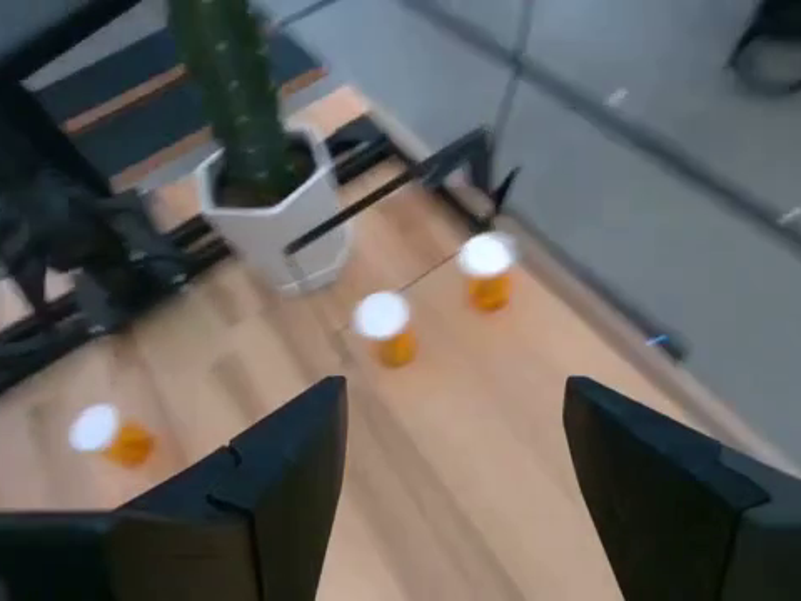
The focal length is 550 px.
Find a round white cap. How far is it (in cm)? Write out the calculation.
Location: (488, 256)
Opposite edges: (459, 254), (513, 254)
Span in the image = 513 - 459 = 54 px
Actual span: about 4.6 cm
Distance = focal length * actual span / span in the image = 550 * 4.6 / 54 = 46.9 cm
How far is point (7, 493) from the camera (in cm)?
55.4
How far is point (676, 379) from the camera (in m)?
0.474
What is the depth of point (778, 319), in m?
1.409
